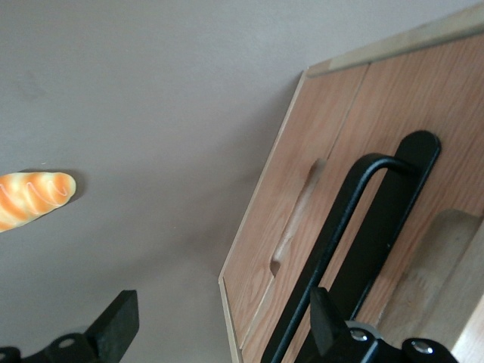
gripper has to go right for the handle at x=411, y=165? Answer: Yes.
